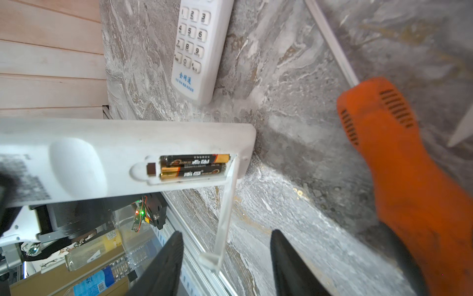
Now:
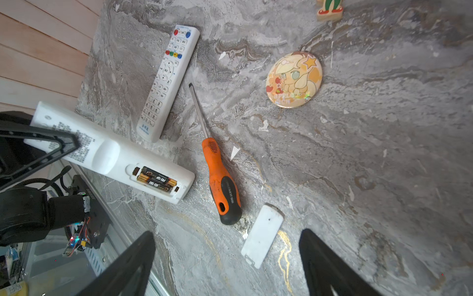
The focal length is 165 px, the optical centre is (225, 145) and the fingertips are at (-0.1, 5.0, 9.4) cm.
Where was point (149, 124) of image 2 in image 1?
[191, 71]
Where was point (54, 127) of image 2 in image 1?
out of view
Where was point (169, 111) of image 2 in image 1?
[224, 33]
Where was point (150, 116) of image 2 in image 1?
[190, 52]
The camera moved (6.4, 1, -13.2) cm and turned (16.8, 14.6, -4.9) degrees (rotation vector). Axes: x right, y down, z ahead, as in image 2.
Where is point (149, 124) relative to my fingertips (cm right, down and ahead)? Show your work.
Same point in image 1: (191, 71)
Lens distortion: small
Without the rotation = (191, 71) rotated by (-16.8, -14.6, 4.9) degrees = (153, 116)
Parallax in y = 116 − 124 = -8 px, too small to triangulate
Estimated depth ≈ 27.2 cm
Right of the camera ≈ -12.6 cm
Down from the camera ≈ -3.1 cm
Offset = (right, down, depth) − fingertips = (-12.6, -3.1, 27.2) − (-0.1, 5.0, 9.4) = (-12.5, -8.1, 17.8) cm
Between the fingers? no
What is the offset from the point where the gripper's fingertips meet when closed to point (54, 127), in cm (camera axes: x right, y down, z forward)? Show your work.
Same point in image 1: out of view, so can't triangulate
Estimated depth ≈ 17.1 cm
Right of the camera ≈ -17.7 cm
Down from the camera ≈ -1.7 cm
Offset = (right, down, depth) − fingertips = (-17.7, -1.7, 17.1) − (-0.1, 5.0, 9.4) = (-17.6, -6.7, 7.7) cm
Between the fingers? no
